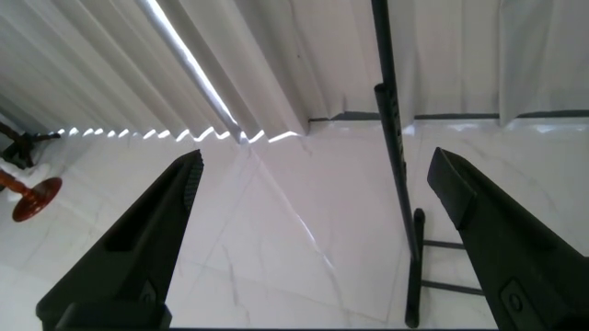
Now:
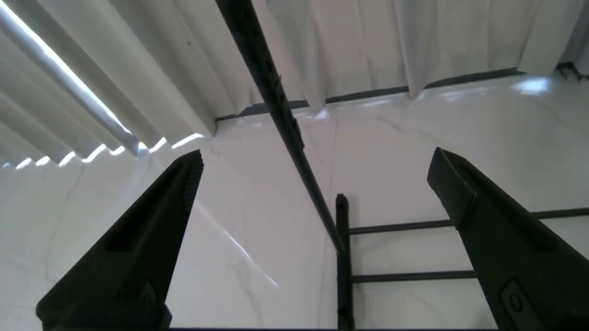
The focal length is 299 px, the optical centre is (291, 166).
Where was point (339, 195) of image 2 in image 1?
[417, 209]
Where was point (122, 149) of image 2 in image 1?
[227, 134]
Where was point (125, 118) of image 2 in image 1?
[234, 109]
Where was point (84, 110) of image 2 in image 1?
[204, 102]
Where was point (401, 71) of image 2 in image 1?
[495, 99]
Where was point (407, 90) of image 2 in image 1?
[497, 117]
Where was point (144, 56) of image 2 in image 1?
[262, 67]
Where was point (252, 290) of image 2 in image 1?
[334, 274]
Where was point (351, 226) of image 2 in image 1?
[425, 238]
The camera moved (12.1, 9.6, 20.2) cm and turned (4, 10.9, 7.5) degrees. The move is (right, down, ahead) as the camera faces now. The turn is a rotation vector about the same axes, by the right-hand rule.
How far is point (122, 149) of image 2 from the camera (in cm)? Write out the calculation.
Same point in image 1: (227, 134)
Lens distortion: small
With the camera's turn undone = (227, 134) rotated by (-4, -10.9, -7.5) degrees = (162, 167)
Disparity in x = 162 - 122 = 40 px
Pixels from centre = 162 - 291 = -129 px
Depth = (focal length * move right - pixels from centre * move ahead) / disparity = (299 * 12.1 - (-129) * 20.2) / 40 = (3617.9 - (-2605.8)) / 40 = 6223.7 / 40 = 155.6 cm
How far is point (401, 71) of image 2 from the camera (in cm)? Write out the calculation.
Same point in image 1: (495, 99)
Lens distortion: small
With the camera's turn undone = (495, 99) rotated by (-4, -10.9, -7.5) degrees = (411, 106)
Disparity in y = 106 - 71 = 35 px
Pixels from centre = 106 - 166 = -60 px
Depth = (focal length * move down - pixels from centre * move ahead) / disparity = (299 * 9.6 - (-60) * 20.2) / 35 = (2870.4 - (-1212)) / 35 = 4082.4 / 35 = 116.6 cm
